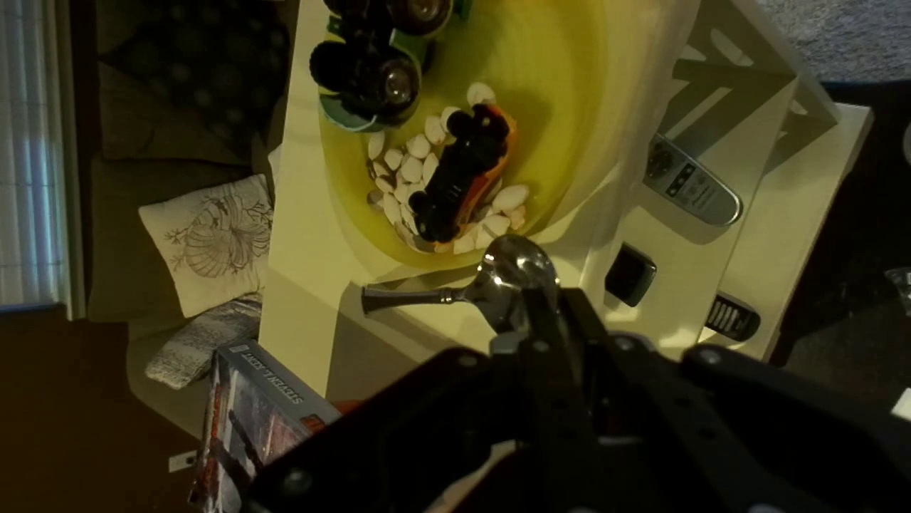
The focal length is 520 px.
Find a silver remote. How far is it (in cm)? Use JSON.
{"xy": [681, 180], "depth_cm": 51.1}
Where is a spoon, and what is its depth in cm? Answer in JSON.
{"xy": [517, 269], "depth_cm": 18.1}
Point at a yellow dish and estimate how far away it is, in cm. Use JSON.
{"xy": [527, 48], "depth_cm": 23.3}
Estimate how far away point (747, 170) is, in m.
0.49
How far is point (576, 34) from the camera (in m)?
0.22
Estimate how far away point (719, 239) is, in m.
0.51
